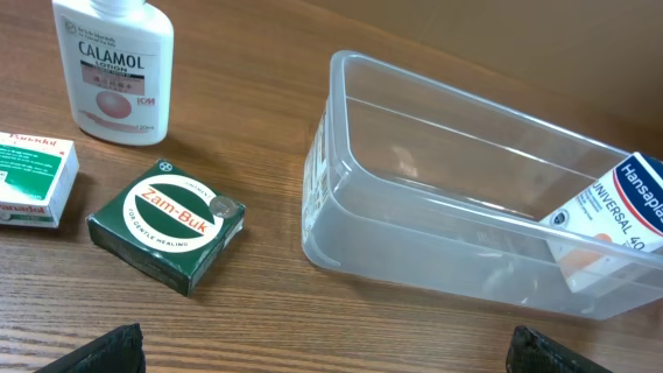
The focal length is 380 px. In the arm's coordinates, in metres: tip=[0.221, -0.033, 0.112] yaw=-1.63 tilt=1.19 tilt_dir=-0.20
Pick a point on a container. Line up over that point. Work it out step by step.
Container: at (439, 173)
Where the gripper would land: below the picture
Offset right in the picture ≈ 0.153 m
Offset up in the picture ≈ 0.227 m
Picture right, in the arm's axes = (cos(yaw), sin(yaw)) = (cos(-1.63), sin(-1.63)) = (-0.059, -0.998)
Picture up, in the arm's axes = (-sin(yaw), cos(yaw)) = (0.998, -0.059)
Move = offset right × picture right + offset up × picture up = 0.153 × (-0.059, -0.998) + 0.227 × (0.998, -0.059) = (0.218, -0.166) m
Goal = tip + move = (0.221, -0.033) + (0.218, -0.166) = (0.439, -0.199) m
Distance to move = √(0.218² + (-0.166)²) = 0.274 m
Lined up already (within 0.02 m)? 0.274 ≥ 0.02, so no
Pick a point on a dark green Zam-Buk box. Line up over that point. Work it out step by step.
Dark green Zam-Buk box: at (168, 225)
Where the gripper would land: below the picture
Offset right in the picture ≈ -0.060 m
Offset up in the picture ≈ 0.098 m
Picture right, in the arm's axes = (cos(yaw), sin(yaw)) = (cos(-1.63), sin(-1.63)) = (-0.059, -0.998)
Picture up, in the arm's axes = (-sin(yaw), cos(yaw)) = (0.998, -0.059)
Move = offset right × picture right + offset up × picture up = -0.060 × (-0.059, -0.998) + 0.098 × (0.998, -0.059) = (0.101, 0.054) m
Goal = tip + move = (0.221, -0.033) + (0.101, 0.054) = (0.322, 0.021) m
Distance to move = √(0.101² + 0.054²) = 0.115 m
Lined up already (within 0.02 m)? 0.115 ≥ 0.02, so no
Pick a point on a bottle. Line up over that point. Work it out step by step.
Bottle: at (115, 33)
Where the gripper would land: below the picture
Offset right in the picture ≈ -0.111 m
Offset up in the picture ≈ 0.172 m
Picture right, in the arm's axes = (cos(yaw), sin(yaw)) = (cos(-1.63), sin(-1.63)) = (-0.059, -0.998)
Picture up, in the arm's axes = (-sin(yaw), cos(yaw)) = (0.998, -0.059)
Move = offset right × picture right + offset up × picture up = -0.111 × (-0.059, -0.998) + 0.172 × (0.998, -0.059) = (0.178, 0.101) m
Goal = tip + move = (0.221, -0.033) + (0.178, 0.101) = (0.399, 0.068) m
Distance to move = √(0.178² + 0.101²) = 0.205 m
Lined up already (within 0.02 m)? 0.205 ≥ 0.02, so no
